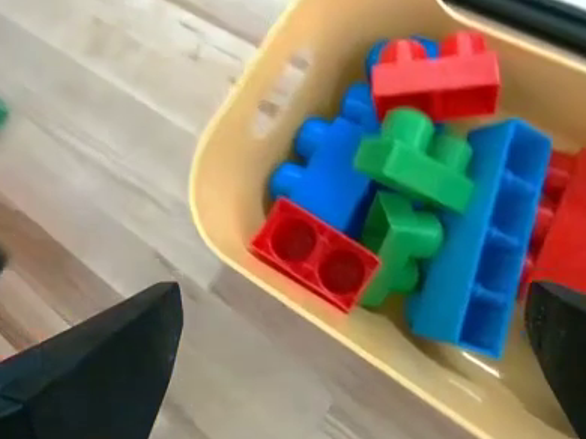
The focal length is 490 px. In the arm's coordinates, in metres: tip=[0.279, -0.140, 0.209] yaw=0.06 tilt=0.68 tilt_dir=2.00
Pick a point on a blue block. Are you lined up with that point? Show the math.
Blue block: at (462, 305)
Spot straight below the gripper: (419, 331)
Error right in the picture ≈ 0.023 m
Error up in the picture ≈ 0.012 m
Picture right, in the arm's axes = (cos(yaw), sin(yaw)) = (cos(0.06), sin(0.06)) = (0.998, 0.060)
Picture up, in the arm's axes = (-sin(yaw), cos(yaw)) = (-0.060, 0.998)
Move = error right × picture right + error up × picture up = 0.023 × (0.998, 0.060) + 0.012 × (-0.060, 0.998) = (0.022, 0.013) m
Target = tip + move = (0.279, -0.140) + (0.022, 0.013) = (0.301, -0.127) m
Distance to move = √(0.022² + 0.013²) = 0.026 m
Lined up (within 0.02 m)? 0.026 ≥ 0.02, so no
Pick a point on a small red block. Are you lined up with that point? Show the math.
Small red block: at (301, 247)
Spot straight below the gripper: (419, 331)
Error right in the picture ≈ -0.059 m
Error up in the picture ≈ 0.044 m
Picture right, in the arm's axes = (cos(yaw), sin(yaw)) = (cos(0.06), sin(0.06)) = (0.998, 0.060)
Picture up, in the arm's axes = (-sin(yaw), cos(yaw)) = (-0.060, 0.998)
Move = error right × picture right + error up × picture up = -0.059 × (0.998, 0.060) + 0.044 × (-0.060, 0.998) = (-0.062, 0.040) m
Target = tip + move = (0.279, -0.140) + (-0.062, 0.040) = (0.217, -0.100) m
Distance to move = √((-0.062)² + 0.040²) = 0.074 m
Lined up (within 0.02 m)? 0.074 ≥ 0.02, so no
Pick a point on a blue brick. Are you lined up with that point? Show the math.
Blue brick: at (322, 185)
Spot straight below the gripper: (419, 331)
Error right in the picture ≈ -0.048 m
Error up in the picture ≈ 0.080 m
Picture right, in the arm's axes = (cos(yaw), sin(yaw)) = (cos(0.06), sin(0.06)) = (0.998, 0.060)
Picture up, in the arm's axes = (-sin(yaw), cos(yaw)) = (-0.060, 0.998)
Move = error right × picture right + error up × picture up = -0.048 × (0.998, 0.060) + 0.080 × (-0.060, 0.998) = (-0.053, 0.077) m
Target = tip + move = (0.279, -0.140) + (-0.053, 0.077) = (0.226, -0.063) m
Distance to move = √((-0.053)² + 0.077²) = 0.093 m
Lined up (within 0.02 m)? 0.093 ≥ 0.02, so no
